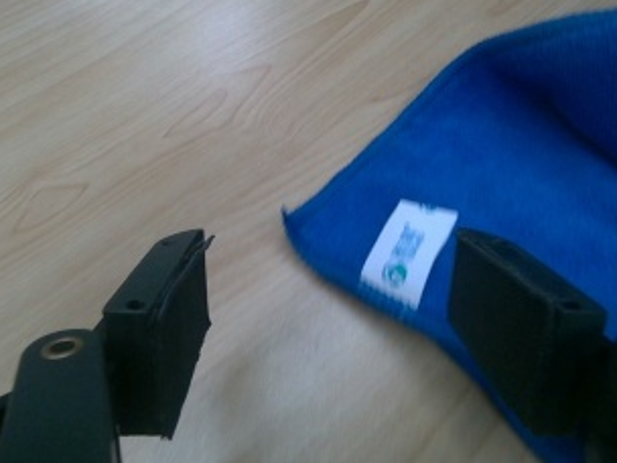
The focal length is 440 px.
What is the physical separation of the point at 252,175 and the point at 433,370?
97mm

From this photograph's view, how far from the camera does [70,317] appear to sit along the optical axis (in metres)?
0.143

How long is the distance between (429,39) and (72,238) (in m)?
0.186

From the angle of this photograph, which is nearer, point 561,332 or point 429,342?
point 561,332

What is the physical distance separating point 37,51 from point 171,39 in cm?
6.7

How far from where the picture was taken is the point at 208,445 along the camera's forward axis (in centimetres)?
12.6

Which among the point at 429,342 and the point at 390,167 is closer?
the point at 429,342

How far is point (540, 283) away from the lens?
78 millimetres

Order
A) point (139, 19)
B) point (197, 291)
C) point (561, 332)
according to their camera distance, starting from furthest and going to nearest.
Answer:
point (139, 19) → point (197, 291) → point (561, 332)

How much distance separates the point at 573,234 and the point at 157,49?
0.197m

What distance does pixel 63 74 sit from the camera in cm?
20.3

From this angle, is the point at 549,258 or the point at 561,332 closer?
the point at 561,332

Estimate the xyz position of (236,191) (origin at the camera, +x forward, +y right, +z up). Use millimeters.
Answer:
(171, -28, 15)

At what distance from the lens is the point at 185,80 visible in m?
0.202

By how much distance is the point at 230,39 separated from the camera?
0.218 m

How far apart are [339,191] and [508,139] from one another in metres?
0.073

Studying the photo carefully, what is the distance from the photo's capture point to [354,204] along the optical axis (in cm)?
16.7

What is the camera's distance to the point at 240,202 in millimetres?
169

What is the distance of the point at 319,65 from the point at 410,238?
0.101 metres

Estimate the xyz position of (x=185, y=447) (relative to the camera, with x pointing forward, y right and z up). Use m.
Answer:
(0.125, -0.036, -0.063)

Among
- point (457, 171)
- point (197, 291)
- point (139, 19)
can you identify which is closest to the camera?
point (197, 291)

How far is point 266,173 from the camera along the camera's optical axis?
0.176 metres

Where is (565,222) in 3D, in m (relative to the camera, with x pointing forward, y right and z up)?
(0.162, 0.092, 0.003)
